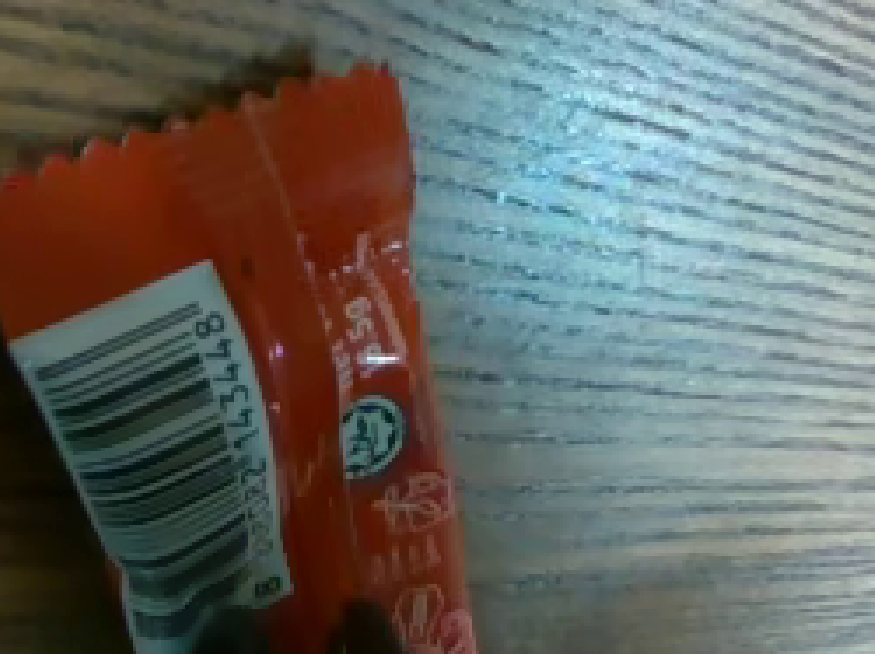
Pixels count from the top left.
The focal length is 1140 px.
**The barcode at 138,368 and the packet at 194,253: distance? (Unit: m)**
0.010 meters

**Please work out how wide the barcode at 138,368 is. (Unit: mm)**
15 millimeters

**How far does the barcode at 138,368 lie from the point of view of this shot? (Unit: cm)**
8.4 centimeters

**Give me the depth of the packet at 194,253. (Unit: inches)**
3.3 inches

